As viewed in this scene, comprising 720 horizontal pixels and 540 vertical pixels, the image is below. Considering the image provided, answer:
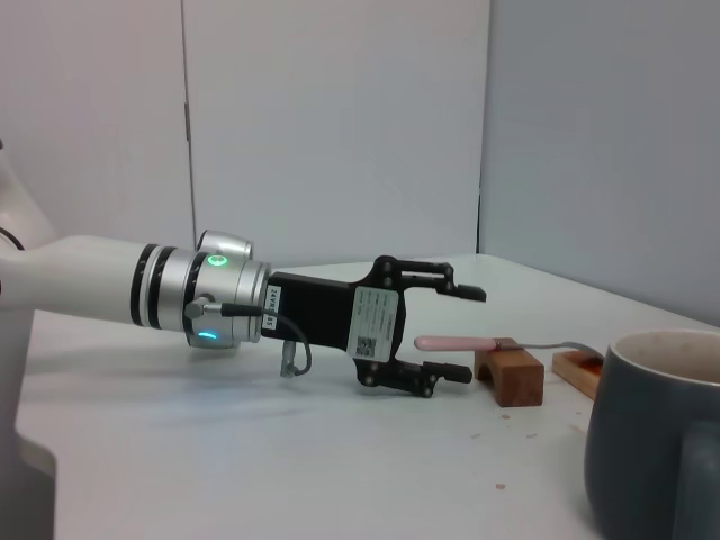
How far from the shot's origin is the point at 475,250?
3.322 ft

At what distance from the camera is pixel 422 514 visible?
0.336 m

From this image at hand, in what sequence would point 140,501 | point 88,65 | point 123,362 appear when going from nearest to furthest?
1. point 140,501
2. point 123,362
3. point 88,65

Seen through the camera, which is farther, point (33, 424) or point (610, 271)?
point (610, 271)

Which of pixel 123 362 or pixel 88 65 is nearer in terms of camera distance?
pixel 123 362

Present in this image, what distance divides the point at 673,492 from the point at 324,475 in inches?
6.90

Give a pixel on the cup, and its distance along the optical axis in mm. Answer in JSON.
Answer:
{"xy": [659, 434], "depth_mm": 284}

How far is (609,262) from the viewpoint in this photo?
0.787m

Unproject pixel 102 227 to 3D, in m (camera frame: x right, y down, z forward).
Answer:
(-0.314, -0.052, 0.815)

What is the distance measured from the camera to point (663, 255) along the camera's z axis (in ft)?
2.357

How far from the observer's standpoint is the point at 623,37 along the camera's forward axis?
2.399 ft

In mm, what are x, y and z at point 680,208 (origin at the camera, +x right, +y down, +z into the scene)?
(314, -63, 692)

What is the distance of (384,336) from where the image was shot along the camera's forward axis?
463mm

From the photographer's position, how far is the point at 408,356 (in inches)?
22.23

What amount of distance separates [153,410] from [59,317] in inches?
10.41

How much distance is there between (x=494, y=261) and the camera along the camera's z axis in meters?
0.964

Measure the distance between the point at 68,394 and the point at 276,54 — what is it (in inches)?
20.21

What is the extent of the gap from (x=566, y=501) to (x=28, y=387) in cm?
37.1

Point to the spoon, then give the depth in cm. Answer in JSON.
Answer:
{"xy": [456, 342], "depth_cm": 47.5}
